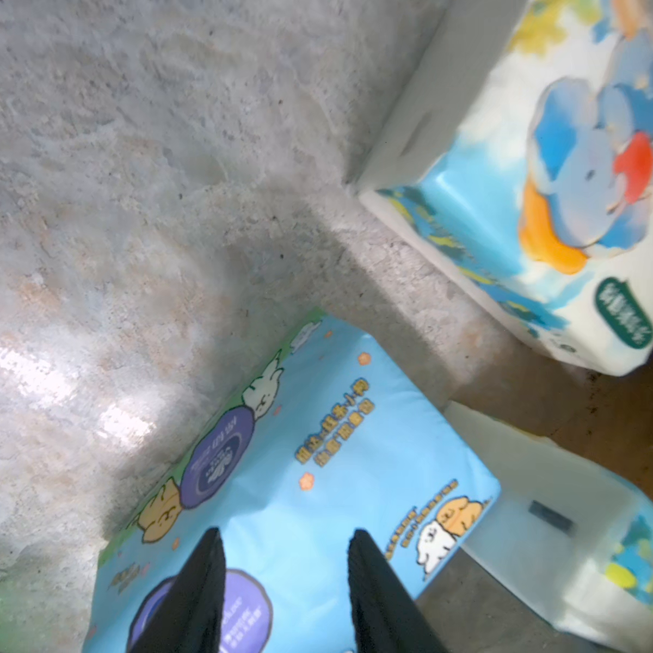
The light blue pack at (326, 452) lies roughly 30 millimeters from the fingertips.
